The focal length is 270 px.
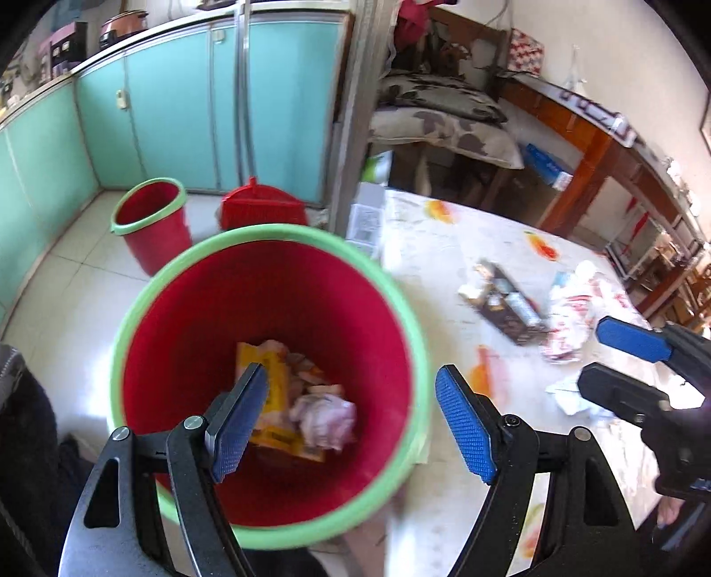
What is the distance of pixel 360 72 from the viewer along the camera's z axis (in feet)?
1.402

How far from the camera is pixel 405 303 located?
8.14 inches

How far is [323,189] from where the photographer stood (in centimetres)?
92.7

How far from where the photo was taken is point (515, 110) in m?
0.959

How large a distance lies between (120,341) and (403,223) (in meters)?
0.317

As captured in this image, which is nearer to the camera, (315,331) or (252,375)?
(252,375)

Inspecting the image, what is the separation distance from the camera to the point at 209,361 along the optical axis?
279 millimetres

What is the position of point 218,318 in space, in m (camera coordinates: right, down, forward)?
(-0.142, 0.029, 0.270)

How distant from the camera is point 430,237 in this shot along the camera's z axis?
1.028 ft

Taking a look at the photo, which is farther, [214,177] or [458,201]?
[458,201]

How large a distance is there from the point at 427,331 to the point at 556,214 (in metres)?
0.575

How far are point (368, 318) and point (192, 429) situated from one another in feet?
0.645

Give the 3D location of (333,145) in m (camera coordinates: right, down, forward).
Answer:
(-0.056, -0.469, 0.789)

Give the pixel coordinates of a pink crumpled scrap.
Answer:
(329, 417)

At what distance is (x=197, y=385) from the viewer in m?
0.259

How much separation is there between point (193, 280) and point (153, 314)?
51mm

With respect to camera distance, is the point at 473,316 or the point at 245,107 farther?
the point at 245,107

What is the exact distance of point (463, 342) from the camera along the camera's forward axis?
0.768ft

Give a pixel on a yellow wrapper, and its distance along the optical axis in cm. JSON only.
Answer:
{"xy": [278, 400], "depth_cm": 29.4}
